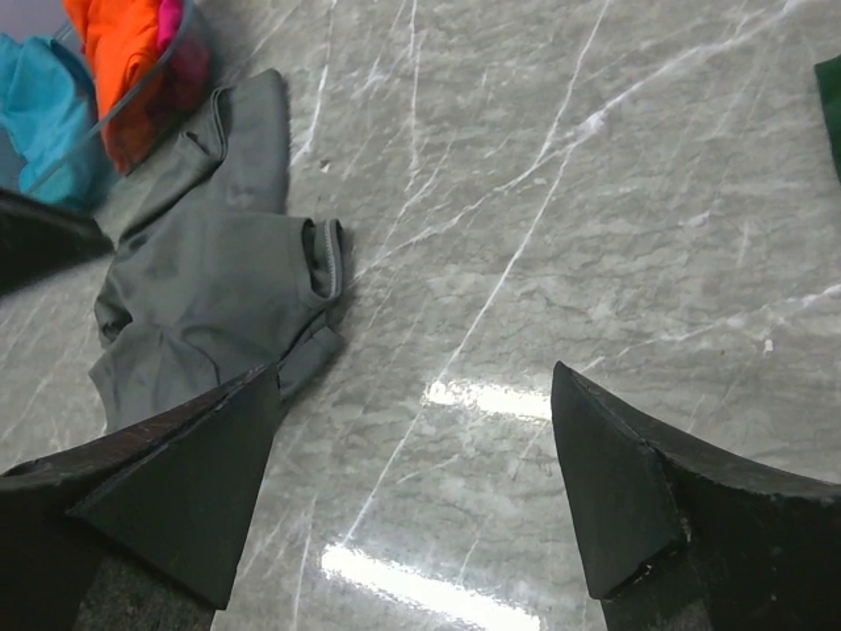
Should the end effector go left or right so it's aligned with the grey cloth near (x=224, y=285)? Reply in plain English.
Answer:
Left, as far as I can tell.
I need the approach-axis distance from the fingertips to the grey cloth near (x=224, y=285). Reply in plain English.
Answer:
195mm from the fingertips.
